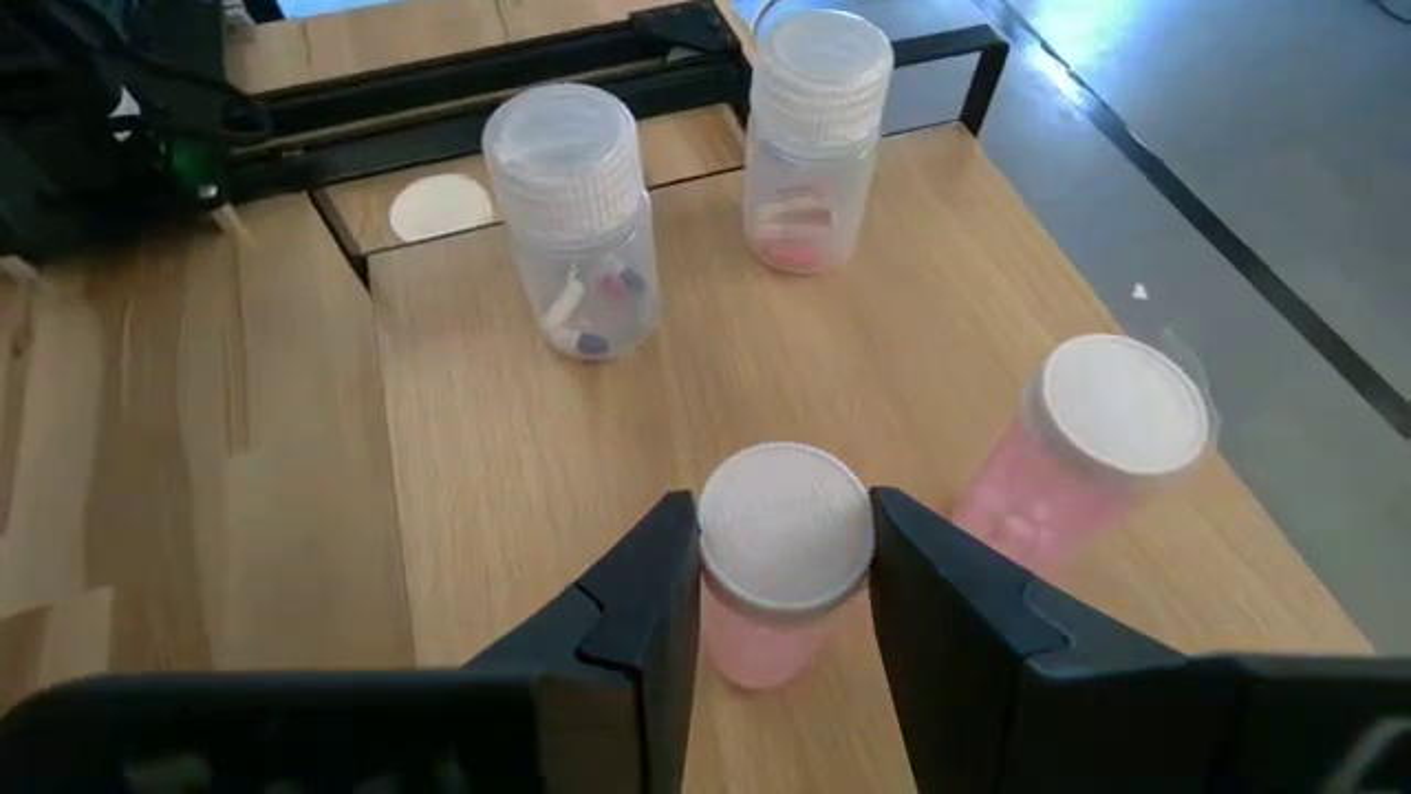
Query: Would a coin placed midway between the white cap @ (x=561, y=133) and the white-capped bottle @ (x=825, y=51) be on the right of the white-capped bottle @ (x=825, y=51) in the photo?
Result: No
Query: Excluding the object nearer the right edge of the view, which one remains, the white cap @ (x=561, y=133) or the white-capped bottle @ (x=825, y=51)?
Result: The white cap
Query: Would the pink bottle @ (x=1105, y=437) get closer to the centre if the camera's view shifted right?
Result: Yes
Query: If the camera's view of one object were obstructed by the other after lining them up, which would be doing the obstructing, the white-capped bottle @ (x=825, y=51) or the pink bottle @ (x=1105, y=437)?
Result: The pink bottle
